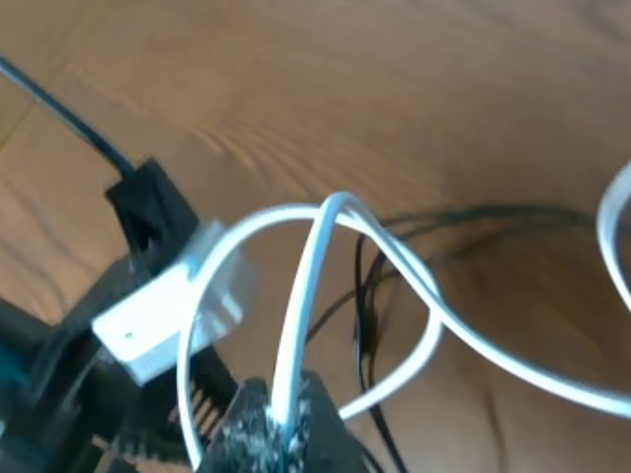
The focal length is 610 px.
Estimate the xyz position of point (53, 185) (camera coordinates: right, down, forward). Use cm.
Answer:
(-35.0, -6.8, 77.7)

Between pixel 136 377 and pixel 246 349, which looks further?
pixel 246 349

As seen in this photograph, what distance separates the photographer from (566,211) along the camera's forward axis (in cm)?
43.8

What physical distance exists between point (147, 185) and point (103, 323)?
46 mm

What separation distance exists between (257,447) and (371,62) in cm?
55.0

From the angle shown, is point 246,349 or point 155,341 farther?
point 246,349

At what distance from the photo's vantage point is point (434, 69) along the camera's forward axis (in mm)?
547

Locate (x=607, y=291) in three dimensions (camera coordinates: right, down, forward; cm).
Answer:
(18.6, 3.5, 40.5)

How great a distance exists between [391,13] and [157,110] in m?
0.31

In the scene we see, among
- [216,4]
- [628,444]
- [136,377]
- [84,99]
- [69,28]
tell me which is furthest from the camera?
[69,28]

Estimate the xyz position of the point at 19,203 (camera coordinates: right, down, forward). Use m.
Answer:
(-0.410, -0.045, 0.802)

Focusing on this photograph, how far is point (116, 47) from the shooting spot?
0.85 meters

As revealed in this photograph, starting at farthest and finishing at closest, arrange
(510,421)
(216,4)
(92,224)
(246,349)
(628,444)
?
(216,4), (92,224), (246,349), (510,421), (628,444)

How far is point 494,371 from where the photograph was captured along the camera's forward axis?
1.370 feet

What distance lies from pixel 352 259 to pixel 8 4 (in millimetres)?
673

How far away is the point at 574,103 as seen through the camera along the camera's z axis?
1.536 ft

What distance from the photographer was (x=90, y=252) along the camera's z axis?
0.68 m

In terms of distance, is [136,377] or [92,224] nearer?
[136,377]

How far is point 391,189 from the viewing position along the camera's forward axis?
0.52 meters

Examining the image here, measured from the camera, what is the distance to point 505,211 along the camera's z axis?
0.46m

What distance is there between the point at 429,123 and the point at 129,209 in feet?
1.25

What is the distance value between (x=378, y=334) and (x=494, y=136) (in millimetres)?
181

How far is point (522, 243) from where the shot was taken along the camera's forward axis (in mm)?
444
